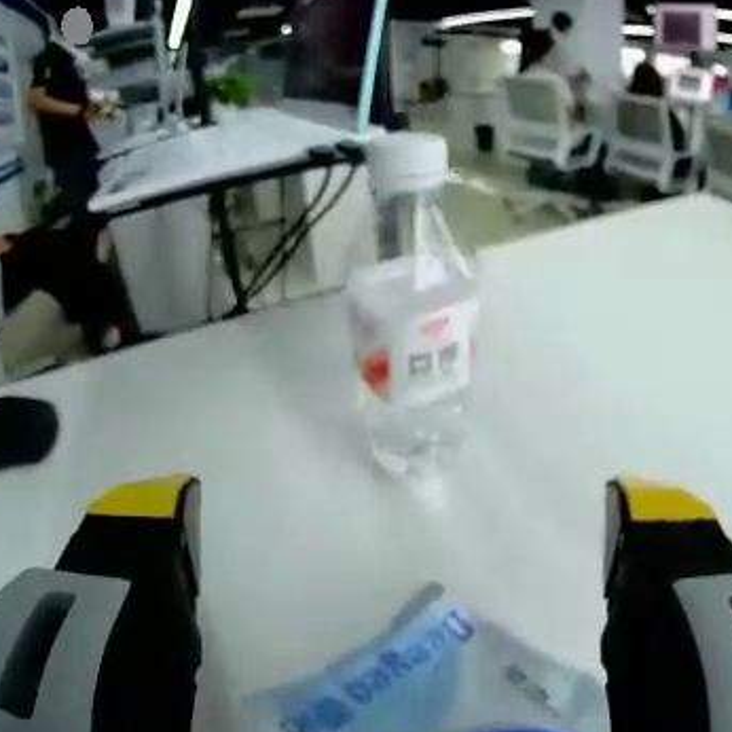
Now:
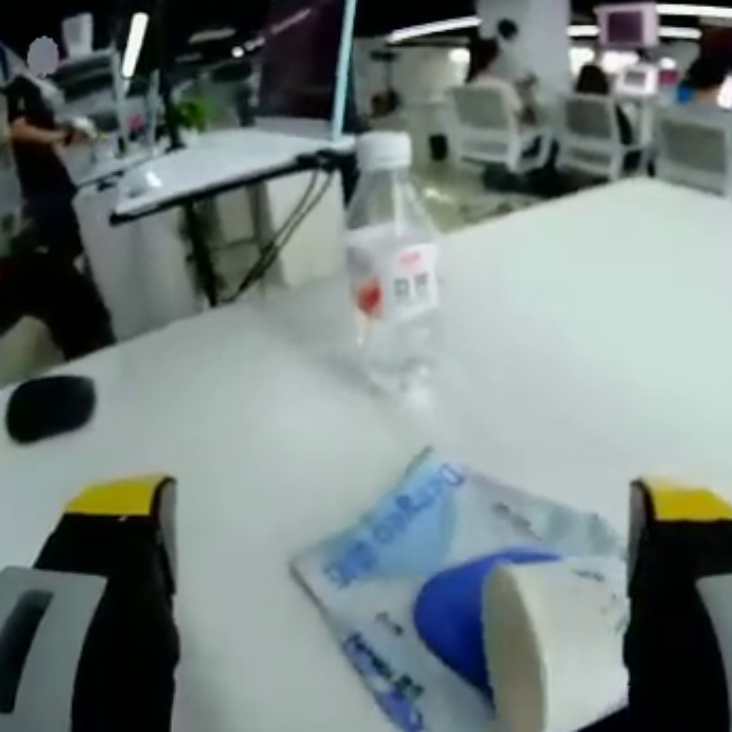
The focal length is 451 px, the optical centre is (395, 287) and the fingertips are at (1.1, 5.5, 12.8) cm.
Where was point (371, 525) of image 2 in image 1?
[343, 681]
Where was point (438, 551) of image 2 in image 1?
[429, 717]
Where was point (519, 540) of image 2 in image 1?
[533, 716]
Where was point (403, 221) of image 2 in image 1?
[427, 255]
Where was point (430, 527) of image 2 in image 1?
[421, 688]
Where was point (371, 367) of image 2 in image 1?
[375, 440]
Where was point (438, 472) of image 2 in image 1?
[442, 622]
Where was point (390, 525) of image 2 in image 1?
[369, 683]
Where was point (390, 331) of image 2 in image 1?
[401, 411]
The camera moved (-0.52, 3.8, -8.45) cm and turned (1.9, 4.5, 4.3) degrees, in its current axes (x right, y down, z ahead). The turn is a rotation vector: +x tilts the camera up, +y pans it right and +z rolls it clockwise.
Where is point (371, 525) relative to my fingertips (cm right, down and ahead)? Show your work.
In image 1: (343, 681)
Lens distortion: too large to triangulate
Depth by eye ≈ 20.0 cm
Right of the camera ≈ -1.2 cm
Down from the camera ≈ 11.8 cm
From the fingertips = (right, down, depth) − fingertips = (-1.2, 11.8, 20.0) − (1.1, 5.5, 12.8) = (-2.3, 6.3, 7.2) cm
Between the fingers? no
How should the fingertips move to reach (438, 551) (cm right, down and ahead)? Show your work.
In image 1: (429, 717)
Lens distortion: too large to triangulate
Depth by eye ≈ 19.0 cm
Right of the camera ≈ 2.1 cm
Down from the camera ≈ 12.7 cm
From the fingertips = (right, down, depth) − fingertips = (2.1, 12.7, 19.0) − (1.1, 5.5, 12.8) = (1.0, 7.2, 6.2) cm
Between the fingers? no
